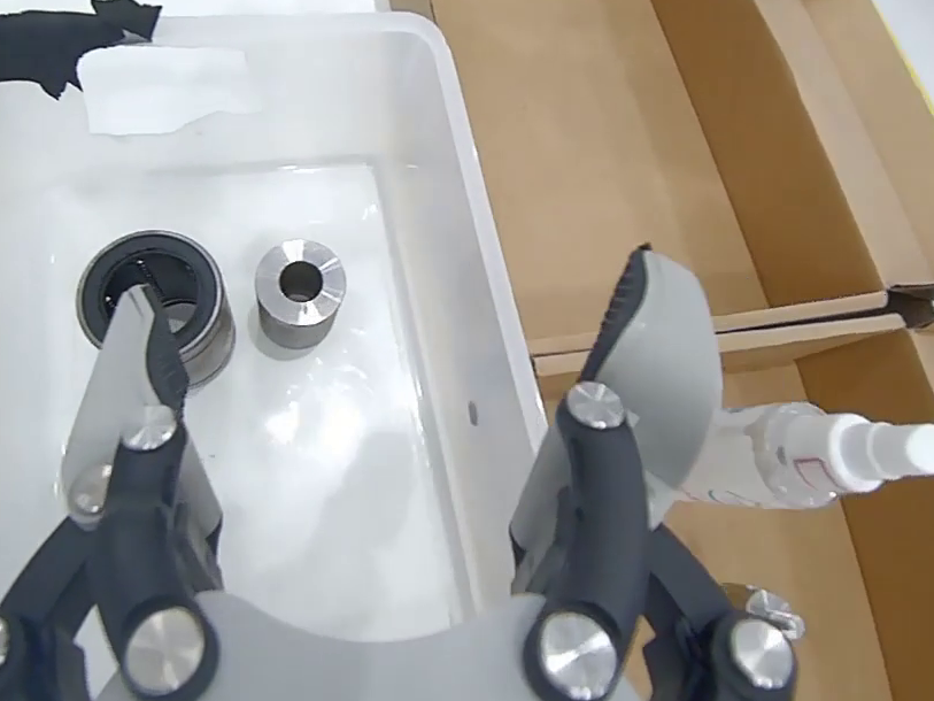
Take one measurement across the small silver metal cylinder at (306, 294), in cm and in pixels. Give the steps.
Real size ≈ 3.7 cm
Edge pixels: (255, 294), (345, 294)
Size in the image = 345 − 255 = 90 px
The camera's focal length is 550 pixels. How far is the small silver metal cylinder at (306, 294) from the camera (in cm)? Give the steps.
Distance from the camera = focal length × real size ÷ size in the image = 550 × 3.7 ÷ 90 = 22.6 cm
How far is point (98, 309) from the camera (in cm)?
19.5
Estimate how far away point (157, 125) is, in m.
0.255
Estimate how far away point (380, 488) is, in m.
0.259
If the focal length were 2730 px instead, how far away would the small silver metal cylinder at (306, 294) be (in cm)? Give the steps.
Distance from the camera = focal length × real size ÷ size in the image = 2730 × 3.7 ÷ 90 = 112.2 cm
